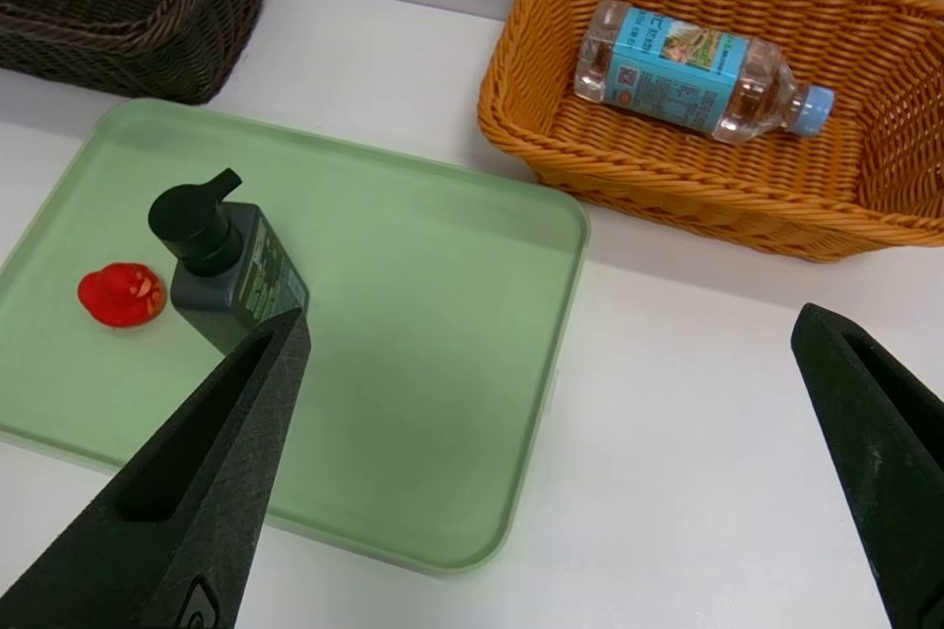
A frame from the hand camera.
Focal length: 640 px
- To end up at the small red rubber toy, should the orange basket at (868, 187) be nudged left or right?
- Left.
- Looking at the picture, would you say the green tray at (433, 246) is left or right of the small red rubber toy?
- Right.
- Is the green tray at (433, 246) sitting left or right of the blue label in the photo?
- Left.
- Looking at the picture, is the orange basket at (868, 187) down or up from the small red rubber toy? Just say which.
- Up.
- If the robot picked up the green tray at (433, 246) and carried it over to the blue label, would it move up or down in the image?
- Up.
- Is a finger opening of 0.1 meters too small for the small red rubber toy?
- Nope.
